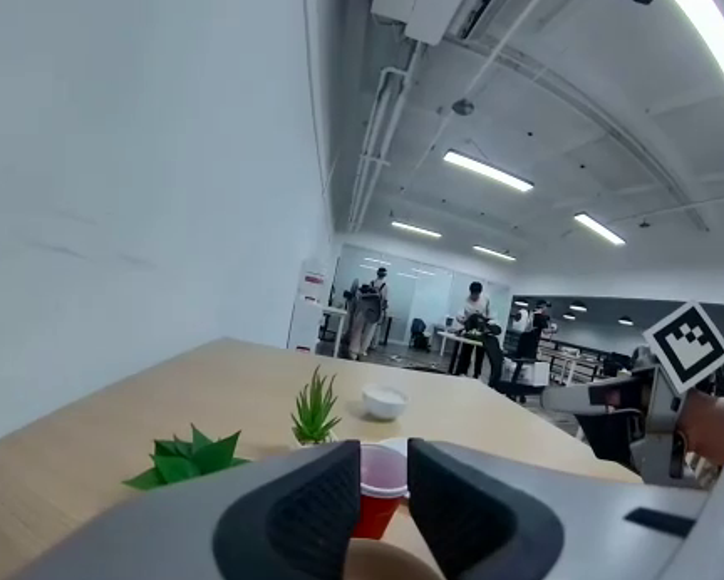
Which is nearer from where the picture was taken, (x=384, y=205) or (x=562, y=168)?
(x=562, y=168)

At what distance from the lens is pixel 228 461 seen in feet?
0.535

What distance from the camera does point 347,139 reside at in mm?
3547

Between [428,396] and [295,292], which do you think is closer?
[428,396]

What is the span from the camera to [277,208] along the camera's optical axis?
142.3 cm

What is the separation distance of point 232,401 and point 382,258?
4960 mm

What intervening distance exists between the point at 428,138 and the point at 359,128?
1045mm

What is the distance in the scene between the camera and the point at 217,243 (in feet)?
2.642

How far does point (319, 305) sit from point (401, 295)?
276.0cm

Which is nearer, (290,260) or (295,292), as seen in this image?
(290,260)

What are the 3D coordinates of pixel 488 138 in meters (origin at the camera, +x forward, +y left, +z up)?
(3.125, -1.742, 2.205)

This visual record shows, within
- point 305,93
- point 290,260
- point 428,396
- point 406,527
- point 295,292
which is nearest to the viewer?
point 406,527

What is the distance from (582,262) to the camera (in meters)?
4.116

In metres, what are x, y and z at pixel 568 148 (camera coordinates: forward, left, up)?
(2.649, -2.762, 2.040)

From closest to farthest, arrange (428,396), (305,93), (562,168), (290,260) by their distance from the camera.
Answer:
(428,396), (305,93), (290,260), (562,168)

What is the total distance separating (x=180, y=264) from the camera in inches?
24.07

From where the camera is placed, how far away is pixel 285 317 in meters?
2.315

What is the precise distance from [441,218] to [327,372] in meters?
5.253

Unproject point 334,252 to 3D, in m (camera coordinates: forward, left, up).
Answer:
(5.207, 0.568, 0.780)

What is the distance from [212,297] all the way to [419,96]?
10.864ft

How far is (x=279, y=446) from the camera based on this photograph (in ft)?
1.025

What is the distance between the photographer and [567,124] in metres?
2.317

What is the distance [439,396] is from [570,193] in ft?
15.796
